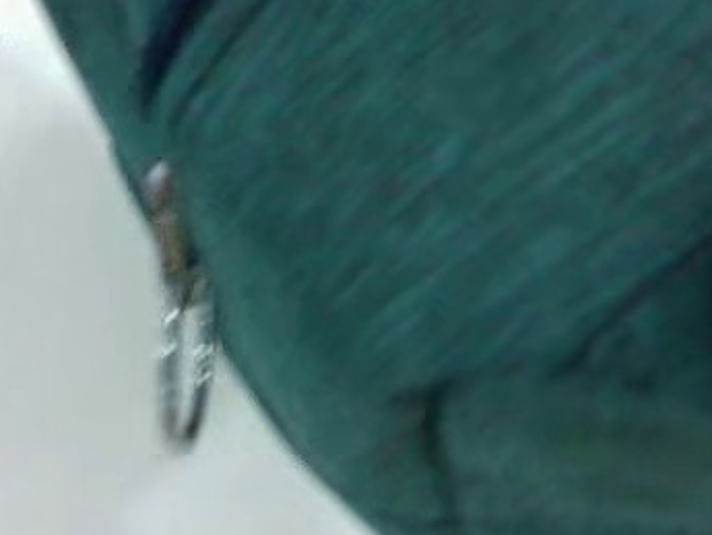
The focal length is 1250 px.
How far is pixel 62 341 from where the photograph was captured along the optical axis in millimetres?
322

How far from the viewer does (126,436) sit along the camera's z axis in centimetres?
30.7

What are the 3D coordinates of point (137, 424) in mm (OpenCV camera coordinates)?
(-53, 38, 307)

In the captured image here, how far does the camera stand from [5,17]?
36.4 centimetres

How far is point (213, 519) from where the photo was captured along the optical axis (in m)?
0.293

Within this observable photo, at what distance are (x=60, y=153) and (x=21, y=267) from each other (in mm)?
33

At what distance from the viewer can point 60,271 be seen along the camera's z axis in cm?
32.9

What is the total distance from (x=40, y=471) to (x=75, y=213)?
0.068 m

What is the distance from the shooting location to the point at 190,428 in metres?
0.302

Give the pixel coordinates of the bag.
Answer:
(589, 168)

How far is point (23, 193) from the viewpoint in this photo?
0.341 meters

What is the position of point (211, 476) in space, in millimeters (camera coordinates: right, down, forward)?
(-34, 49, 297)

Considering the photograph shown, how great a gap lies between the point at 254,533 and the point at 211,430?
1.10 inches

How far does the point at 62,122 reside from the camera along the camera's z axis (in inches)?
13.63
